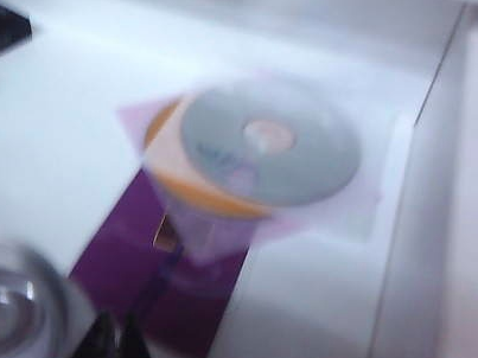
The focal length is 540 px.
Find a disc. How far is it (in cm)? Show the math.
Position in the image: (269, 142)
Opposite edges: (186, 152), (355, 134)
Size in pixels = √((355 − 186)² + (152 − 134)²) = 170 px
Real size ≈ 11.6 cm
Distance = focal length × real size ÷ size in pixels = 540 × 11.6 ÷ 170 = 36.8 cm
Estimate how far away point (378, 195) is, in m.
0.336
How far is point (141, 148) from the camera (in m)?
0.370
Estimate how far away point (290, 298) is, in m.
0.282
